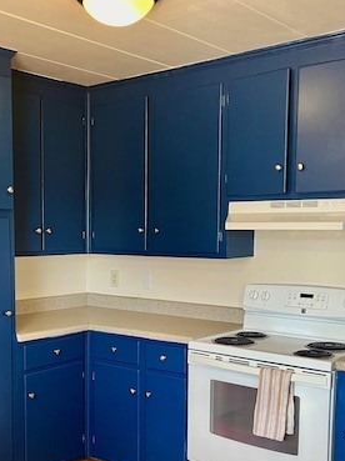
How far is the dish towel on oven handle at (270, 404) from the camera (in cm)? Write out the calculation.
Edge pixels: (277, 367), (271, 440)
True size ≈ 33.2 cm
Apparent size = √((277 - 271)² + (440 - 367)²) = 73 px
Focal length ≈ 600 px
Depth = focal length × true size / apparent size = 600 × 33.2 / 73 = 272.9 cm
